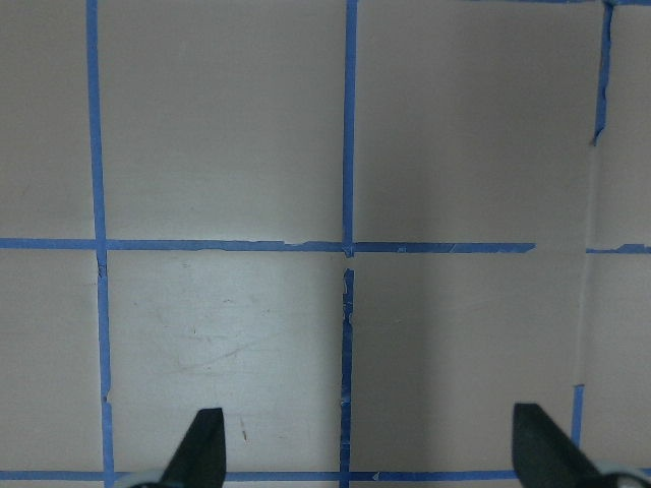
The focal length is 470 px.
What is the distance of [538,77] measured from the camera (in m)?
0.454

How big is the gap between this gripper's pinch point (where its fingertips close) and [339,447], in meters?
0.360

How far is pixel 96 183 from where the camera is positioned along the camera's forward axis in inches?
17.83

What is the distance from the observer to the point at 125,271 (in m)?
0.462

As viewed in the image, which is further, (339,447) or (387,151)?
(339,447)

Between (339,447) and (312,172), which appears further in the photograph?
(339,447)

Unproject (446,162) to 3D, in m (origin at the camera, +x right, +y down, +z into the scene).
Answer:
(0.115, -0.082, 0.460)

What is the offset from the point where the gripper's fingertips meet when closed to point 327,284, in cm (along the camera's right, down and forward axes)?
(-1.4, -1.9, 30.9)

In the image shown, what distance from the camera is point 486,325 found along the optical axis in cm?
47.8

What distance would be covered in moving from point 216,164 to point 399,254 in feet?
0.653

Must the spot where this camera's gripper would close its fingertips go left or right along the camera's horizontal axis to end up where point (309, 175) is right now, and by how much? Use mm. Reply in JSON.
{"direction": "left", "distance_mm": 31}

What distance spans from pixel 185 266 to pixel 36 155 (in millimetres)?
176

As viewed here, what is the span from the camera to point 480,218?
46.6 centimetres

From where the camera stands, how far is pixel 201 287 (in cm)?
46.6

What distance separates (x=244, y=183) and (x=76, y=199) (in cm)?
16.2

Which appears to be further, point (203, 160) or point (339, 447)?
point (339, 447)

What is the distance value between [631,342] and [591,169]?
183 mm

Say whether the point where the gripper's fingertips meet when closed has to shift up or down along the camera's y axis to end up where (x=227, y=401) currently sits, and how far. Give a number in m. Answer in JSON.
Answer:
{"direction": "down", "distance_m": 0.100}

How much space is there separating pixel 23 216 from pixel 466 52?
0.453m

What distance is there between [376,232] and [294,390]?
0.595ft

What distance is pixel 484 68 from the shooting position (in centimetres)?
45.1

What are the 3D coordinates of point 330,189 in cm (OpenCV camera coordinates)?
(0.2, -5.5, 45.9)

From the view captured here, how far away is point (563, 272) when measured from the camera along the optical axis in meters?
0.474

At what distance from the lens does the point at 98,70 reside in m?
0.442

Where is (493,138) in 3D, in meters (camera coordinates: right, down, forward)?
(0.161, -0.104, 0.459)
